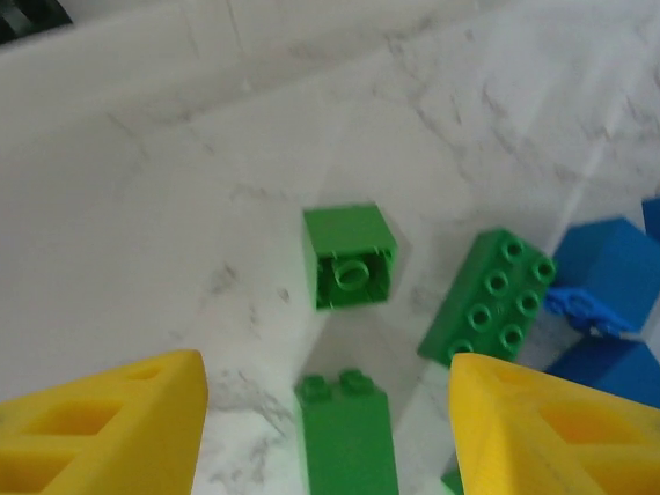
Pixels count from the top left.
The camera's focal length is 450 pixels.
the depth at the spot at pixel (213,408)? Round it.
Answer: Approximately 18cm.
Give the depth of the spot at pixel (256,169) relative to the camera. Round it.
Answer: Around 19cm.
what depth is the small green brick at (347,445) at
Round it.
Answer: The camera is 16cm from the small green brick at (347,445).
How far does the marble-patterned table at (130,224) sit from the small green brick at (347,445)? Round it.
Answer: Close to 12cm.
What distance separates the marble-patterned table at (130,224) from the camera? Round it.
Answer: That's 18cm.
How far is the spot at pixel (213,408) away from the spot at pixel (586,456)? Round it.
Answer: About 15cm.
Tell me how far it is between the spot at pixel (6,354) and the spot at pixel (248,423). Round it.
Answer: About 10cm.
Work out which of the spot at pixel (510,211) and the spot at pixel (6,354) is closer to the camera.
Answer: The spot at pixel (6,354), I think.
